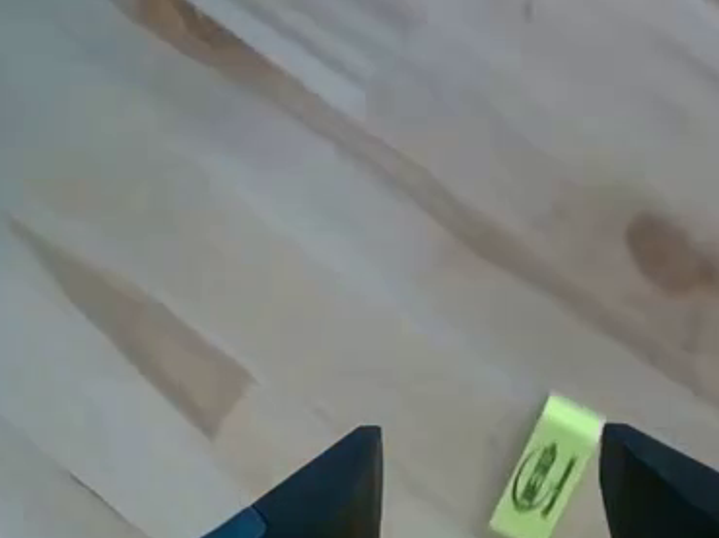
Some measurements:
What distance lies between the yellow-green eraser @ column 545, row 474 and the tips of the gripper?
(a) 6 cm
(b) 11 cm
Answer: (b)
